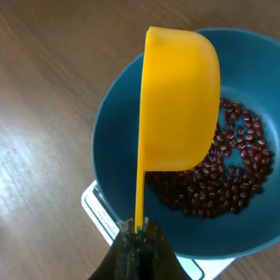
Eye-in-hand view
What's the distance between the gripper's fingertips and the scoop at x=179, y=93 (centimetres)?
5.5
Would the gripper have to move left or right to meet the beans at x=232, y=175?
right
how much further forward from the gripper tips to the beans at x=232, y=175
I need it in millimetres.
116
